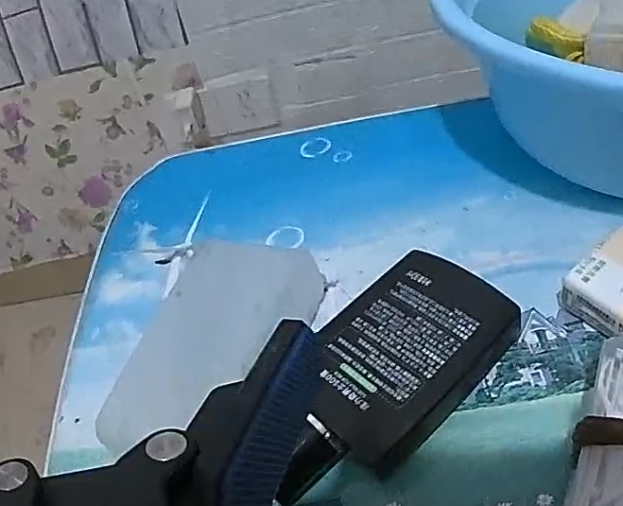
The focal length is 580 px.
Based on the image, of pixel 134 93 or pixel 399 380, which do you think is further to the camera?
pixel 134 93

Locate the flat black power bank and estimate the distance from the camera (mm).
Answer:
(413,351), 214 mm

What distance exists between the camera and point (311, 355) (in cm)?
11.6

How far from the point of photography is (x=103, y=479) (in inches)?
3.21

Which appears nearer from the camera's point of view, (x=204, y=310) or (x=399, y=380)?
(x=399, y=380)

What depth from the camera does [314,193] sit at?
1.091ft

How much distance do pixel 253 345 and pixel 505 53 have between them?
15.5 cm

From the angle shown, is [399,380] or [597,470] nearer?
[597,470]

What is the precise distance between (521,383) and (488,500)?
0.172 feet

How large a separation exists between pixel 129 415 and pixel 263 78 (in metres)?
0.69

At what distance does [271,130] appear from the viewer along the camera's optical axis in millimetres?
902

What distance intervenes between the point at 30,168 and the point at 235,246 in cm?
82.5

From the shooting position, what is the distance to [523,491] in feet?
0.61

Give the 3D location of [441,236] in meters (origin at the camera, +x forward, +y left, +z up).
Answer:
(0.285, -0.065, 0.008)

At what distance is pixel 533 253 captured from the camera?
0.859ft

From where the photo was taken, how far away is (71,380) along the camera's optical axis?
27.7 cm

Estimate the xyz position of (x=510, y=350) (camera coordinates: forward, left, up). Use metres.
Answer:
(0.229, -0.081, -0.042)

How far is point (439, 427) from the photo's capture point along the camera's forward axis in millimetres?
214
